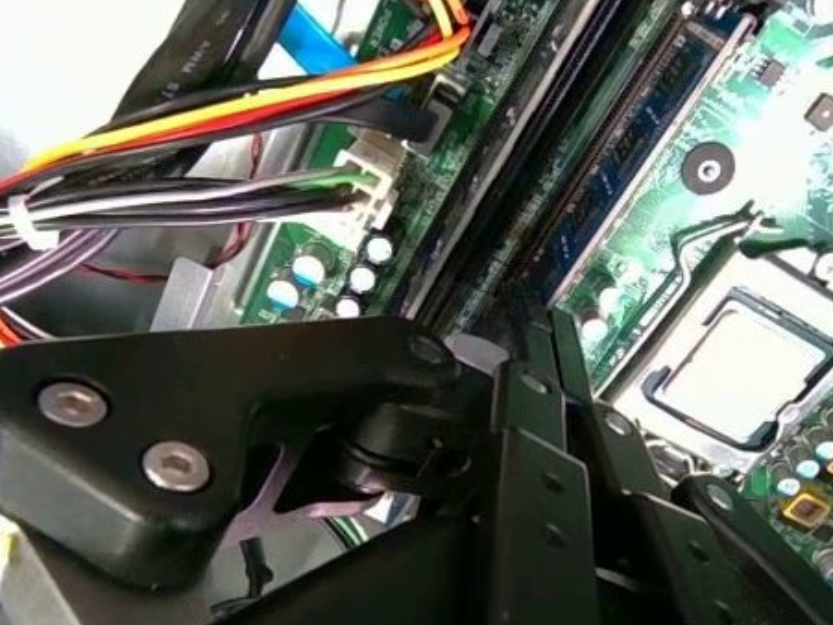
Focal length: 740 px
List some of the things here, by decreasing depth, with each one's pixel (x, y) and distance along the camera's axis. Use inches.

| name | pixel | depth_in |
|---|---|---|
| white power connector | [374, 154] | 5.9 |
| blue RAM stick | [702, 41] | 5.8 |
| blue cable | [301, 37] | 4.8 |

